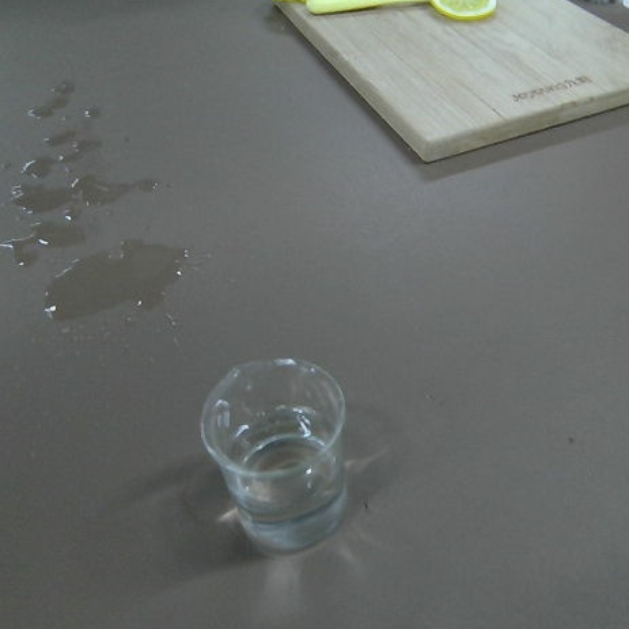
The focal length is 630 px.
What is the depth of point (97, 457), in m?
0.277
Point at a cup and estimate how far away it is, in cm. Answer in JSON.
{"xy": [260, 461], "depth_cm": 26.2}
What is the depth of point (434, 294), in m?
0.347
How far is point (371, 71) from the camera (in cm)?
49.7
